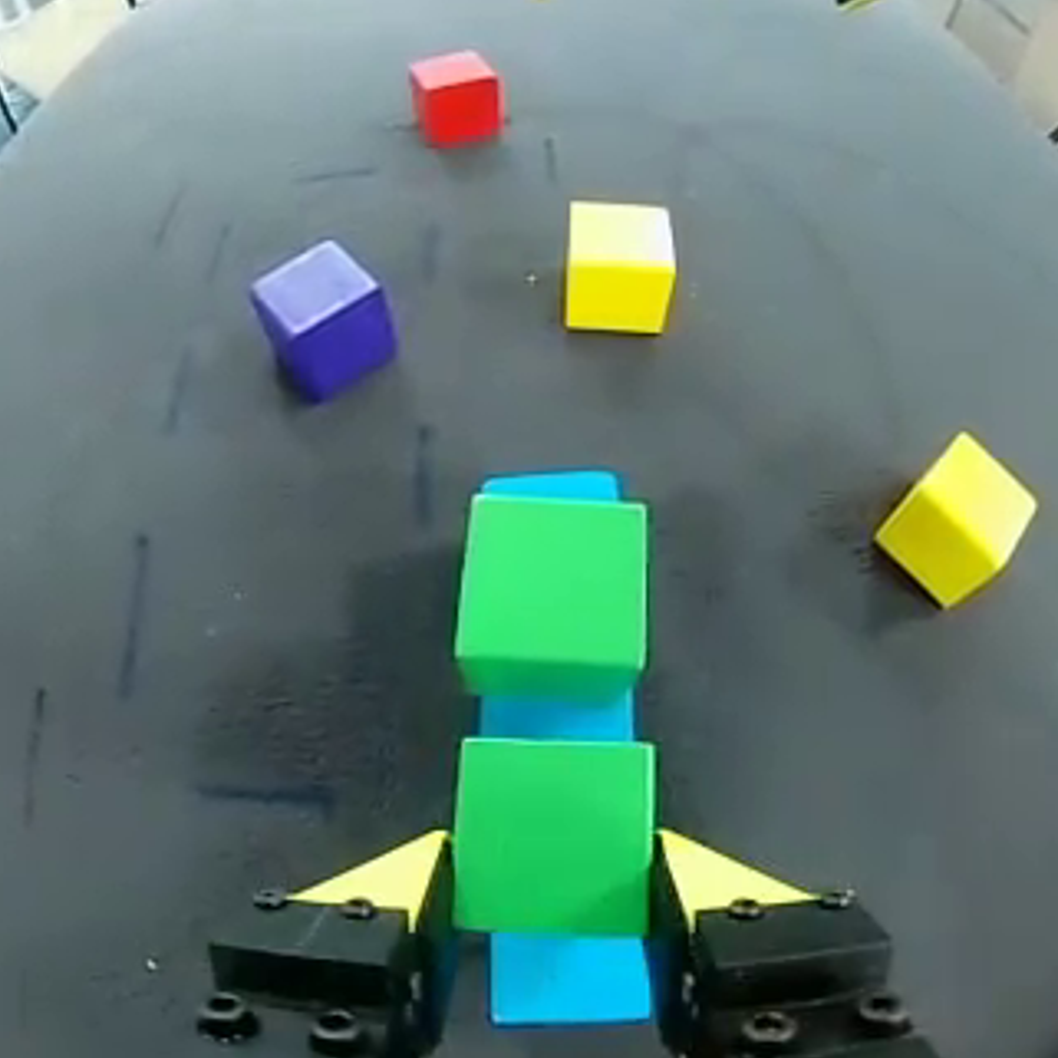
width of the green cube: 2.9cm
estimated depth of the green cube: 9.6cm
